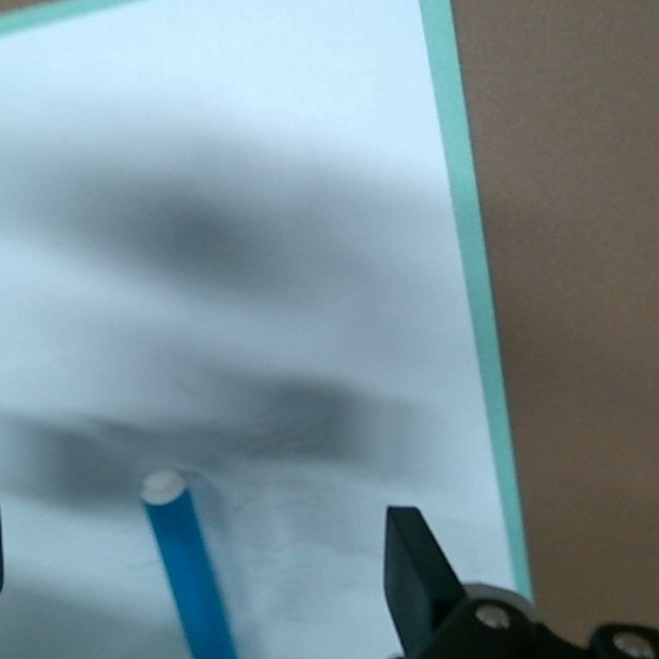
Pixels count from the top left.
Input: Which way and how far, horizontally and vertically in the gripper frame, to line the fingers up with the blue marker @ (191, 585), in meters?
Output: Move the gripper 0.006 meters to the left and 0.047 meters down.
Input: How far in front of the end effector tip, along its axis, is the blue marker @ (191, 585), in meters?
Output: 0.048 meters ahead.
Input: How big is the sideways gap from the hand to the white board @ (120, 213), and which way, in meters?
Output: Best guess: 0.027 meters to the left.
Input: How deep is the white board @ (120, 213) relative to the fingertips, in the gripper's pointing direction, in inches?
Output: Something like 2.0 inches.
